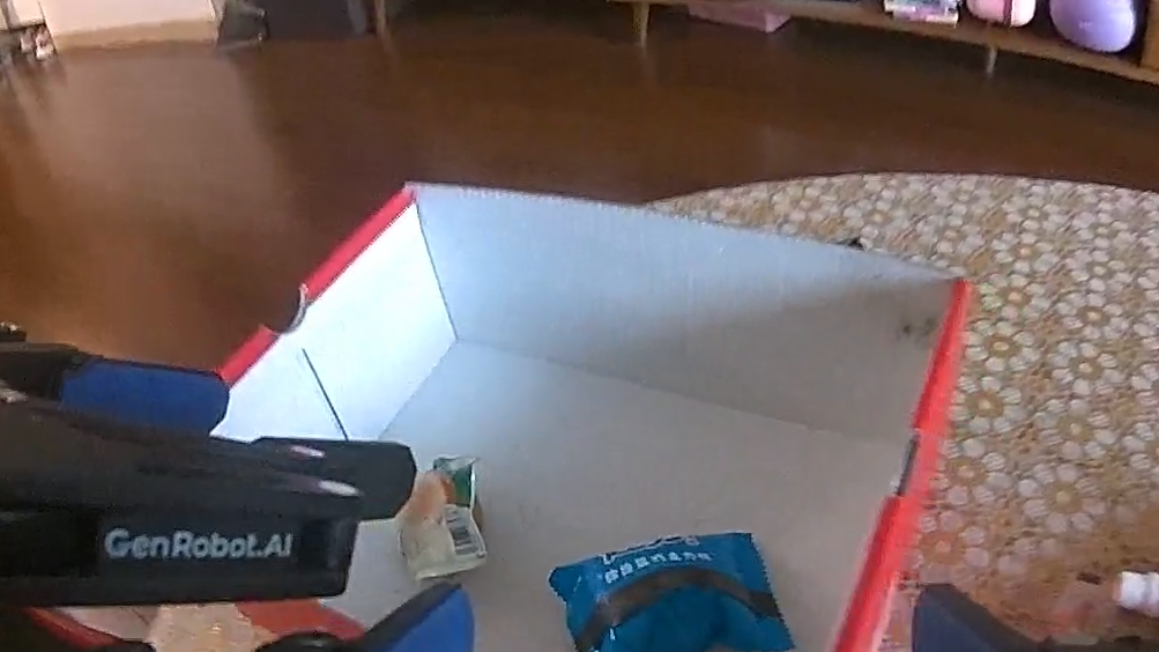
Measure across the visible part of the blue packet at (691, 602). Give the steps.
True span ~ 8.6 cm
Edges: (568, 635), (772, 582)
Span in the image = sqrt((772 - 568)**2 + (635 - 582)**2) = 211 px
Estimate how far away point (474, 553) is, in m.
0.351
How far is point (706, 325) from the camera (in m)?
0.400
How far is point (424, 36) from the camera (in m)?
2.145
